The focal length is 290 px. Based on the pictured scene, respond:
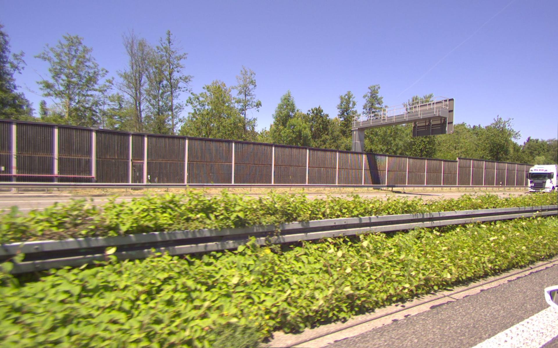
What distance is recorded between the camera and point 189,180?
23.4 meters

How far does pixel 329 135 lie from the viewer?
49.9m

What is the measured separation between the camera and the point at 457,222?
6966mm

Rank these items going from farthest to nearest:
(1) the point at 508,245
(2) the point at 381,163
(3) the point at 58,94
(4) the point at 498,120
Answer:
(4) the point at 498,120 → (2) the point at 381,163 → (3) the point at 58,94 → (1) the point at 508,245

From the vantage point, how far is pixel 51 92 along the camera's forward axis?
25602 mm

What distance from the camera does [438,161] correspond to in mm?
41199

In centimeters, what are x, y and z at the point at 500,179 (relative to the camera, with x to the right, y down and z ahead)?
(3942, 68, 5148)

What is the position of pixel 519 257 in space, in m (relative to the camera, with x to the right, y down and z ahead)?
(4.35, 1.43, 5.22)

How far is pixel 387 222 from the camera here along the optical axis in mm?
5431

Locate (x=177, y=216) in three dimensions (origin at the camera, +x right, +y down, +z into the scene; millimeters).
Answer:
(-1336, 503, 3689)

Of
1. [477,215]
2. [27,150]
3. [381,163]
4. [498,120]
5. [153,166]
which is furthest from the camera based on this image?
[498,120]

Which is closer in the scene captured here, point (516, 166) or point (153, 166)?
point (153, 166)

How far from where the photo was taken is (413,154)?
42214 mm

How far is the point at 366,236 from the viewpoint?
4729mm

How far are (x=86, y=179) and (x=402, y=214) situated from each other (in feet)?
68.1

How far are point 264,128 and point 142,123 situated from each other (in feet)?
124

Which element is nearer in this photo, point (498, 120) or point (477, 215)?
point (477, 215)

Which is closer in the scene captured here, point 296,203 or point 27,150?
point 296,203

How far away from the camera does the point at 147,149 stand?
21.8 m

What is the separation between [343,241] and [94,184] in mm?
18979

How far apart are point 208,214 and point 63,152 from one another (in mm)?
19919

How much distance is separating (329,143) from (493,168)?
1141 inches

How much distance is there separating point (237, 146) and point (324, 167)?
10.0 m
